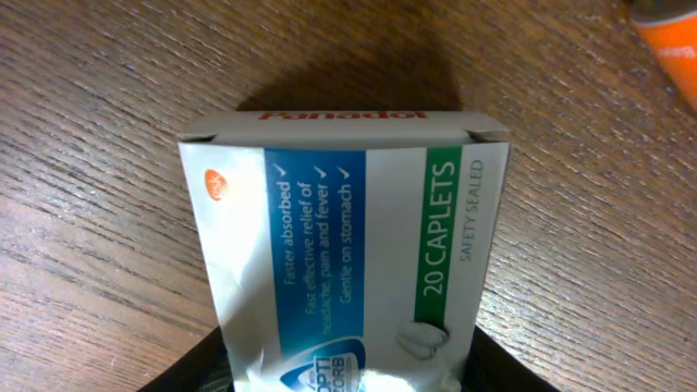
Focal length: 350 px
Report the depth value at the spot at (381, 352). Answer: 2.7 inches
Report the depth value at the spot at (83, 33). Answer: 3.0 inches
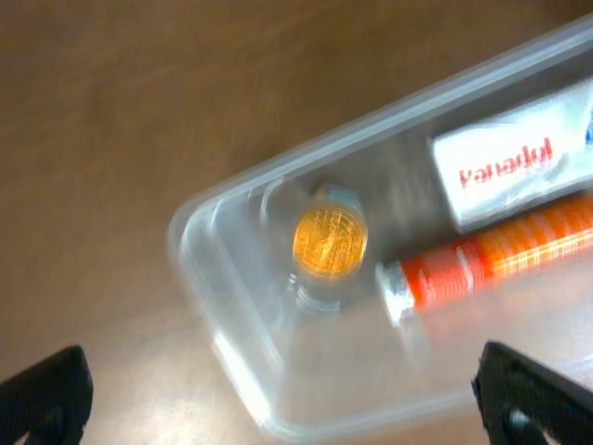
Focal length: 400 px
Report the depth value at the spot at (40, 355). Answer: 12.7 inches
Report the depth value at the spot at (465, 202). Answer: 8.8 inches
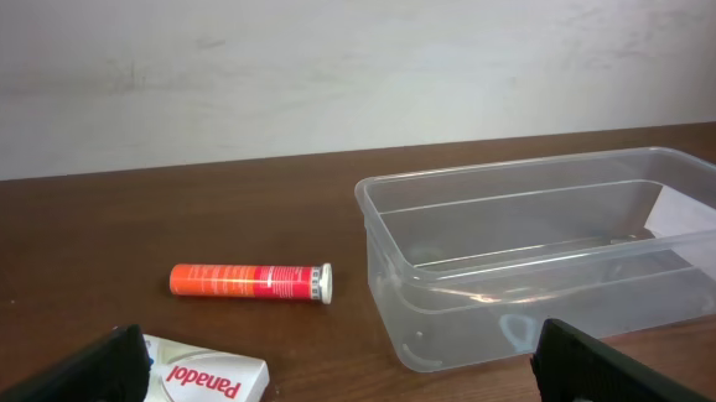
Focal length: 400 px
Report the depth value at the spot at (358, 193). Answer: 12.5 inches
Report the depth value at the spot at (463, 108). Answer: 26.2 inches
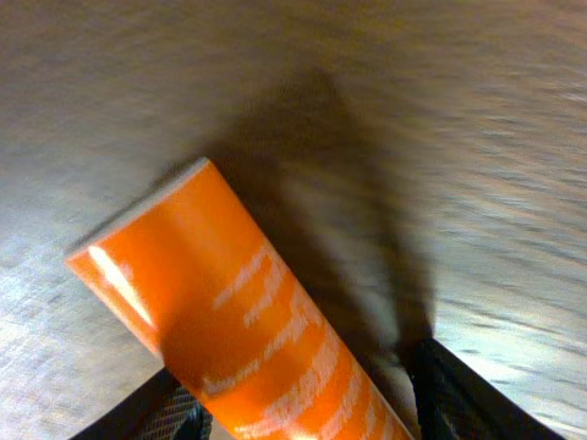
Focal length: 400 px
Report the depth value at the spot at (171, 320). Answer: 2.6 inches
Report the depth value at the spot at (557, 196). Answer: 3.1 inches
